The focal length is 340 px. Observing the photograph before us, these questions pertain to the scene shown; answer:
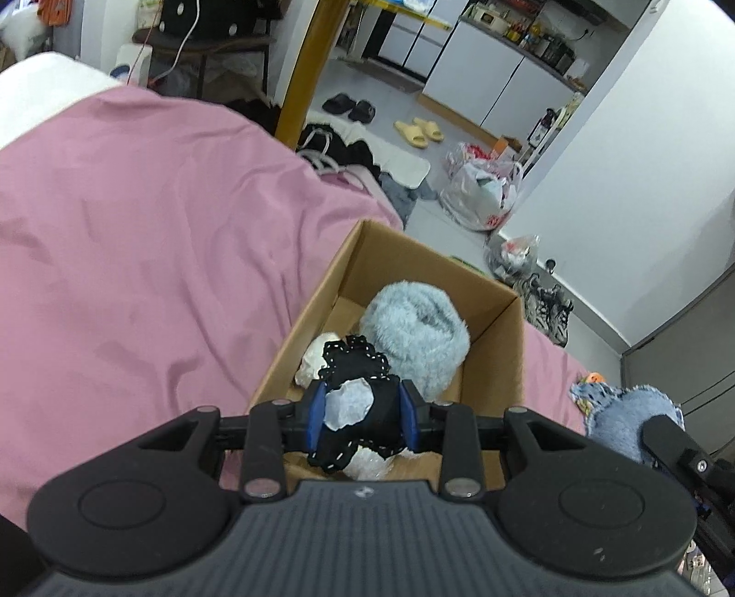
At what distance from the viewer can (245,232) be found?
328 mm

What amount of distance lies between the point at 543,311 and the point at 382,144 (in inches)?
39.93

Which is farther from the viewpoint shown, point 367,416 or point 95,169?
point 95,169

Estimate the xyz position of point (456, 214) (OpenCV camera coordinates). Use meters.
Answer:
(0.377, -0.373, 1.302)

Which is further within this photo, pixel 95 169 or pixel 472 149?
pixel 472 149

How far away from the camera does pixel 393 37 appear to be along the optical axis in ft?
7.145

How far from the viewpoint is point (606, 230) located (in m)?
1.038

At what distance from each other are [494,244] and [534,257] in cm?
18.3

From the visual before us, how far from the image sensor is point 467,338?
0.249 metres

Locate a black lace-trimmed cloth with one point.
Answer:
(385,412)

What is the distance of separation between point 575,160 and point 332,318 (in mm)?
1129

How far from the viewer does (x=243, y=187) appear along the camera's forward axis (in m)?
0.357

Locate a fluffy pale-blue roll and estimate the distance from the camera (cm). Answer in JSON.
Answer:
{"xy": [418, 333], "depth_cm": 24.5}

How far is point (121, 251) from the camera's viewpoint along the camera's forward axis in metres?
0.264

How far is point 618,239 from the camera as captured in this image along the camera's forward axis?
1030mm

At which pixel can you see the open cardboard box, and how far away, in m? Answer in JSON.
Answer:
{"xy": [499, 331], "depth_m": 0.278}

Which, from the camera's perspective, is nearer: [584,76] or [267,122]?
[267,122]

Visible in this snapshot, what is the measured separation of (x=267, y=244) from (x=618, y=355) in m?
1.670

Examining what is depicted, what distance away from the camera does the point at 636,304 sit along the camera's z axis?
1.133 metres

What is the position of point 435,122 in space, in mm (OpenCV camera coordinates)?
(470, -1186, 1928)
